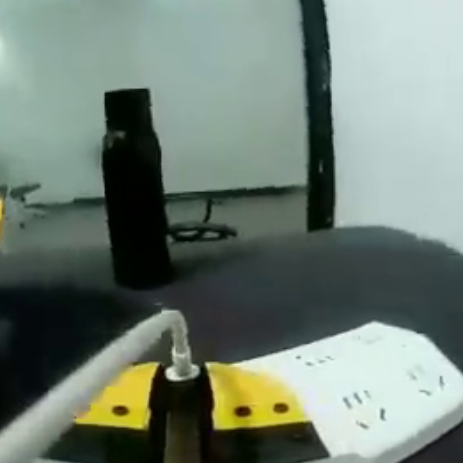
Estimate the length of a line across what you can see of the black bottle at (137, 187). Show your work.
Actual size ≈ 6.0 cm
Opposite edges: (105, 192), (161, 185)
Size in pixels = √((161 − 105)² + (192 − 185)²) = 56 px
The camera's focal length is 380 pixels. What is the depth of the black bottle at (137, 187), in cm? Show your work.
Distance from the camera = focal length × actual size / size in pixels = 380 × 6.0 / 56 = 40.7 cm
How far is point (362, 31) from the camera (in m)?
0.577
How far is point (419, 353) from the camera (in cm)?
17.4
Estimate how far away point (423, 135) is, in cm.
46.6
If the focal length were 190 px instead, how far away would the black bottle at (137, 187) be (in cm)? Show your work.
Distance from the camera = focal length × actual size / size in pixels = 190 × 6.0 / 56 = 20.4 cm
